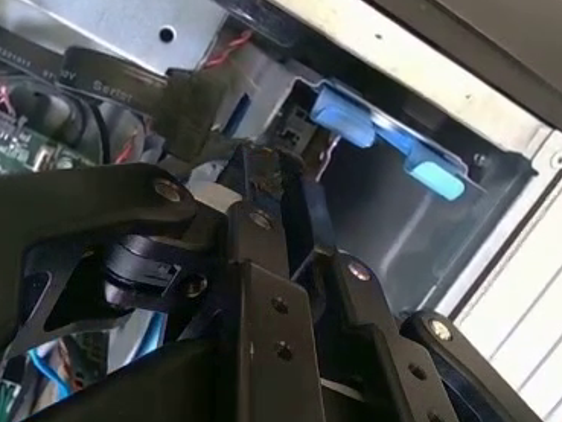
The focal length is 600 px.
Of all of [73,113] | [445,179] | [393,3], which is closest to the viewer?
[393,3]

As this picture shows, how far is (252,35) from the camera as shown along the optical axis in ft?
0.645

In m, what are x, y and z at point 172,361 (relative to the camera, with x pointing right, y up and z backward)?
(-0.015, -0.021, -0.082)

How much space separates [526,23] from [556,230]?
0.892 feet

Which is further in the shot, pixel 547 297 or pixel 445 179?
pixel 547 297

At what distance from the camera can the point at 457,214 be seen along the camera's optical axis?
0.186 m

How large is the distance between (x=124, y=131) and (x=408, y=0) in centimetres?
17.9

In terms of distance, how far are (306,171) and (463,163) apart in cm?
4.5

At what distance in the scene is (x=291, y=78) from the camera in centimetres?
15.3

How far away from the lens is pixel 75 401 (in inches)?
2.70

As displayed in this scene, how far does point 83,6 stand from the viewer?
184 mm

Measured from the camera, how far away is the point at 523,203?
0.164 meters

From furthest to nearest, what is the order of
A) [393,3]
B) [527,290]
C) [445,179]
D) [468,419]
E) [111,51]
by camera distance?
[527,290]
[111,51]
[445,179]
[393,3]
[468,419]

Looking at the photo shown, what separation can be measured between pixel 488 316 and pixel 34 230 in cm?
36.1

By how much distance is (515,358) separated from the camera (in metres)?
0.415

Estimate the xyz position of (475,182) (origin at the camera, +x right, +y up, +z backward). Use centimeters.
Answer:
(5.5, 0.8, -17.3)

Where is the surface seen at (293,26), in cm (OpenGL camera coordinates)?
(0.3, 4.7, -15.5)

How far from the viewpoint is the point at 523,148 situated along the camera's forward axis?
155mm

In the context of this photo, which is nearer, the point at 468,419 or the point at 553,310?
the point at 468,419

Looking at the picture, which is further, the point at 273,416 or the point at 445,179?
the point at 445,179

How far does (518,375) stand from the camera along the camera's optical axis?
422 mm

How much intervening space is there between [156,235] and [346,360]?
0.040 metres

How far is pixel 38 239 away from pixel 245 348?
0.107 ft
